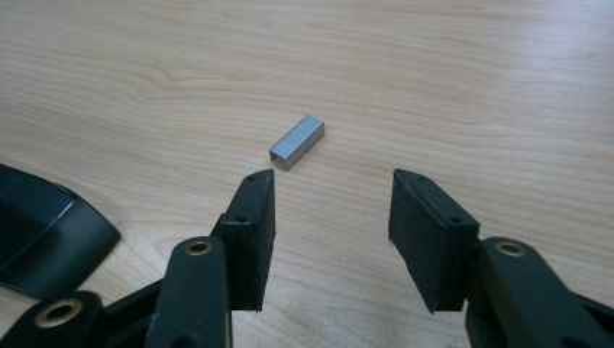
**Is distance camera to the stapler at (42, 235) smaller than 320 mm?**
yes

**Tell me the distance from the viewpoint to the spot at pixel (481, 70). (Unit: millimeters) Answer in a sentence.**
The camera sees the spot at pixel (481, 70) at a depth of 215 mm.

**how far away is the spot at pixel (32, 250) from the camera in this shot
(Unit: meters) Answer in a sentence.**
The camera sees the spot at pixel (32, 250) at a depth of 0.140 m.

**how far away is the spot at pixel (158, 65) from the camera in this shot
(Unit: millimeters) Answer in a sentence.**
Along the camera's viewing axis, the spot at pixel (158, 65) is 259 mm out.

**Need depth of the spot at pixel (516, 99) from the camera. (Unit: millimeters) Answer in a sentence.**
The z-distance from the camera to the spot at pixel (516, 99) is 193 mm.

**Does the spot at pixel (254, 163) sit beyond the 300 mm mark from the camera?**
no

